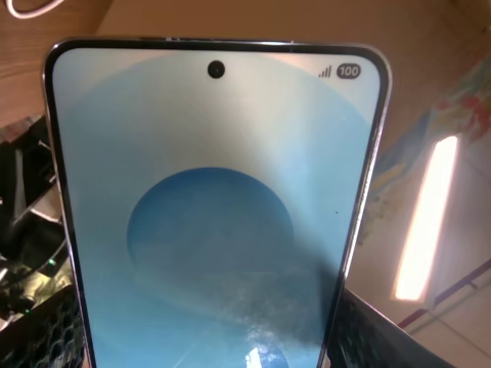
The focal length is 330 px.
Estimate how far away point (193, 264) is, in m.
0.084
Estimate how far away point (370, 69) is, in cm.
6.5
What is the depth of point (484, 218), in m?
2.022
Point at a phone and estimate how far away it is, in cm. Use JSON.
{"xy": [215, 133], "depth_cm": 7.2}
